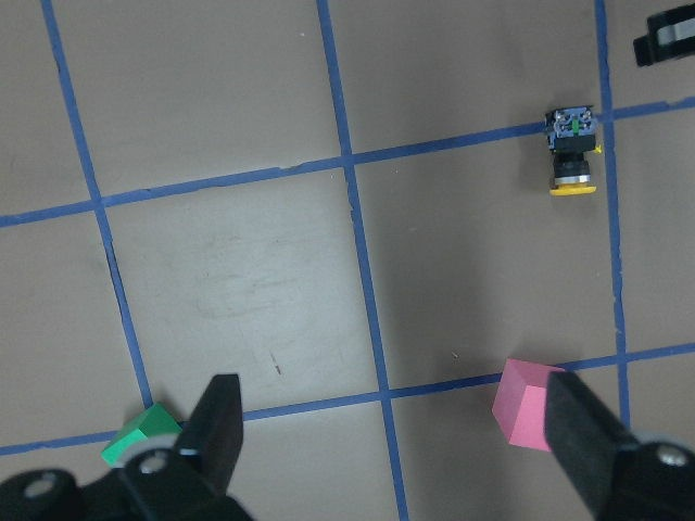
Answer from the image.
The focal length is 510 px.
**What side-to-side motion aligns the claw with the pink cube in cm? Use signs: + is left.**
-12.6

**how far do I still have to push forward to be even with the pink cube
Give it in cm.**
26.7

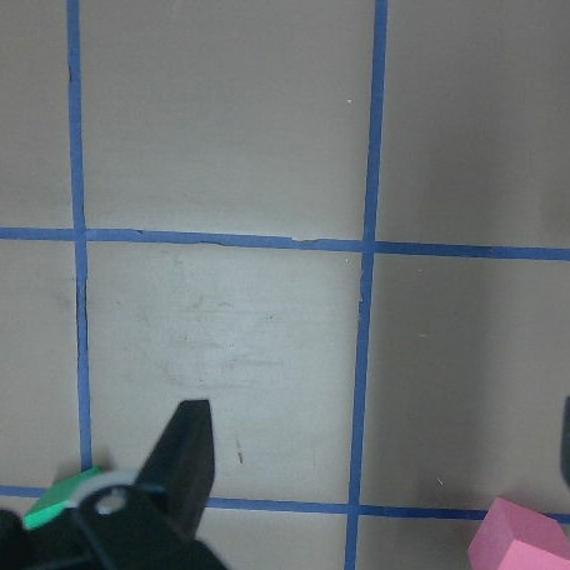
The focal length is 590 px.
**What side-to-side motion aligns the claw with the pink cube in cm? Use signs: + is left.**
-11.7

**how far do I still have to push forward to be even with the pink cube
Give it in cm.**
25.8

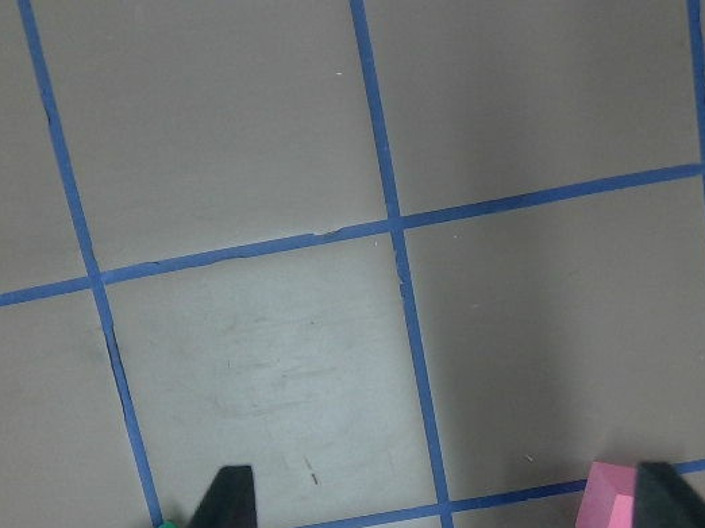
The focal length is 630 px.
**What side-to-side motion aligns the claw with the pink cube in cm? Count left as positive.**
-13.4

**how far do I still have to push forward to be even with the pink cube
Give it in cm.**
27.8

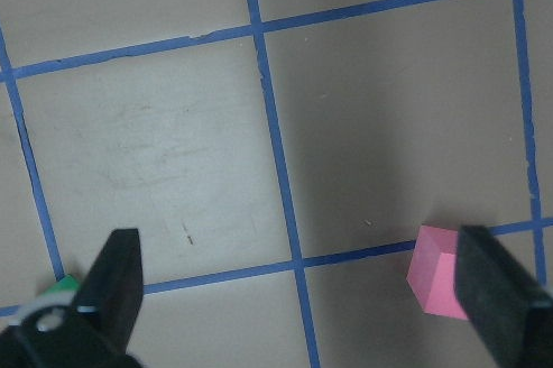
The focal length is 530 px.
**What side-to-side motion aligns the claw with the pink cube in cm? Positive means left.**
-13.4

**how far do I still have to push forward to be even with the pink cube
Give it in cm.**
27.8

